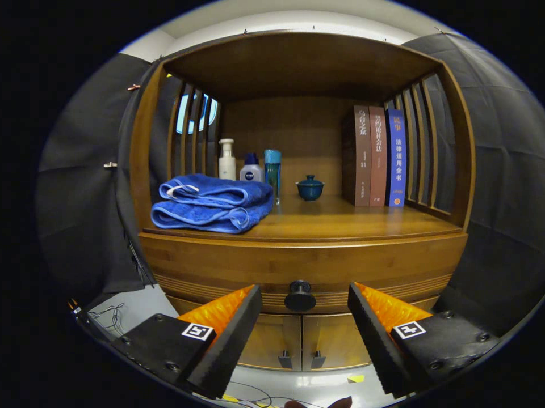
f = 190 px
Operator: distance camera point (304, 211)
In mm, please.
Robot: 353 millimeters
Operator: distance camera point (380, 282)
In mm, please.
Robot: 209 millimeters
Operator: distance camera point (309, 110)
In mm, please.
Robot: 496 millimeters
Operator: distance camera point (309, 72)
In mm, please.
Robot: 329 millimeters
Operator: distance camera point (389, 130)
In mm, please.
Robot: 321 millimeters
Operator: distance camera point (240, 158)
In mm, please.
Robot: 555 millimeters
